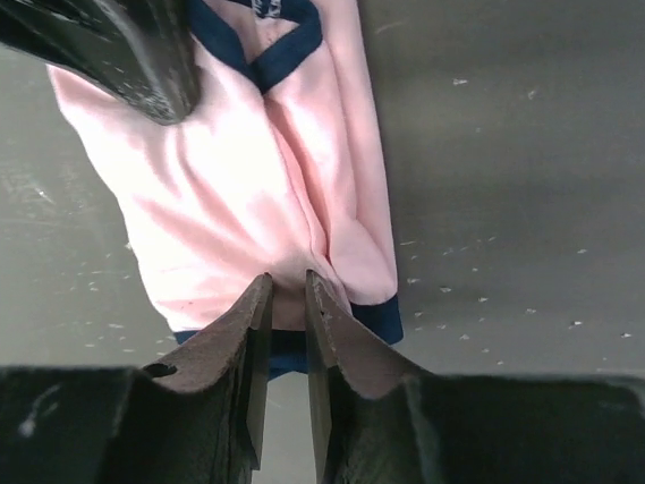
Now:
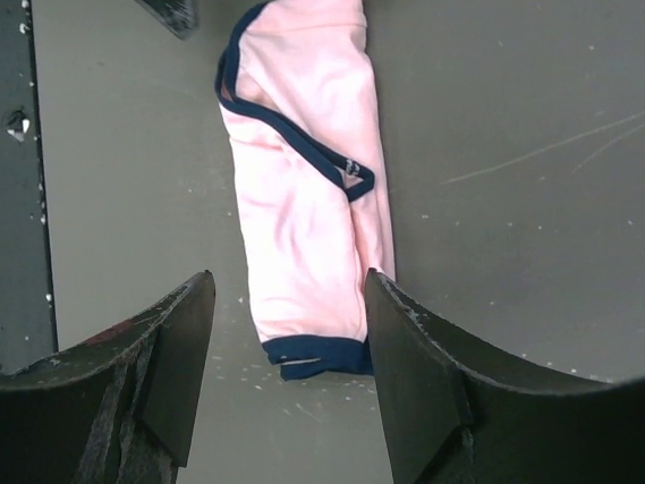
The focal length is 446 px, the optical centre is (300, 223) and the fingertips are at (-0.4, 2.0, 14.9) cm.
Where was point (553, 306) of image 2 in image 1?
out of view
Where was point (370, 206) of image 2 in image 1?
[319, 86]
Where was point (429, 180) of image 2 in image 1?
[466, 0]
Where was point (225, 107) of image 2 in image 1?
out of view
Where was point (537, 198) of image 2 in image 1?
out of view
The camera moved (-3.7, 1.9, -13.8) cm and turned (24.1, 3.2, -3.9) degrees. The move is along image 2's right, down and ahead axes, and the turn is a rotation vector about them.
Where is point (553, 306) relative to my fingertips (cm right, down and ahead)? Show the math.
Match in image 1: out of view, so can't triangulate
Depth by eye ~ 25.2 cm
Right of the camera ~ 14.5 cm
Down from the camera ~ 4.7 cm
Offset = (right, down, depth) - fingertips = (14.5, 4.7, 25.2) - (-0.4, 2.0, 14.9) = (14.9, 2.7, 10.3) cm
Between the fingers? no
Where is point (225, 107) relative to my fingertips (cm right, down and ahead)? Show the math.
Match in image 1: out of view, so can't triangulate
Depth by eye ~ 26.3 cm
Right of the camera = (x - centre x) * depth / focal length = (225 - 300) * 26.3 / 446 = -4.4 cm
Down from the camera = (y - centre y) * depth / focal length = (107 - 223) * 26.3 / 446 = -6.8 cm
Offset = (right, down, depth) - fingertips = (-4.4, -6.8, 26.3) - (-0.4, 2.0, 14.9) = (-4.0, -8.8, 11.4) cm
Between the fingers? no
